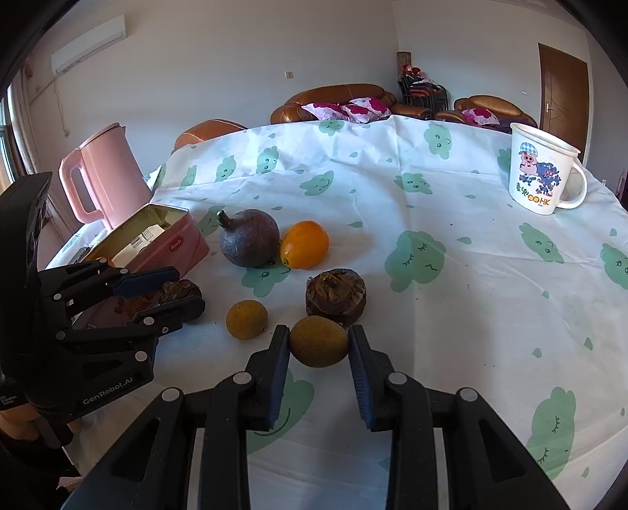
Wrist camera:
Q: If an editor dragged the two together until they overlapped, respecting occlusion by depth, which of the dark brown wrinkled fruit at pixel <249, 236> or the small brown fruit at pixel <319, 342> would get covered?
A: the dark brown wrinkled fruit
Q: If the picture were flipped upside down, would the small orange at pixel <306, 241> be above the small brown fruit at pixel <319, 342>?
A: no
